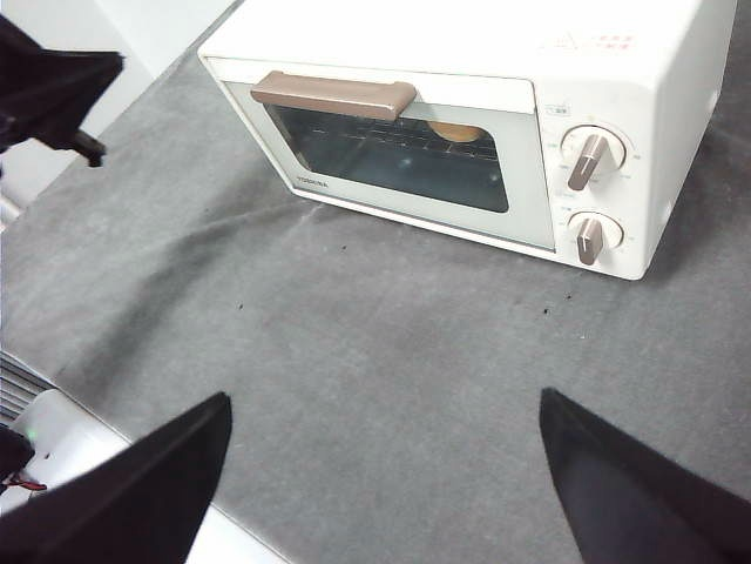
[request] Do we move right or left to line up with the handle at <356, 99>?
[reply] Left, as far as I can tell.
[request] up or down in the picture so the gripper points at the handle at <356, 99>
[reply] Up, toward the handle at <356, 99>.
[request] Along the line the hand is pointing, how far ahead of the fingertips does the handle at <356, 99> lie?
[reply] Roughly 11 inches ahead of the tips.
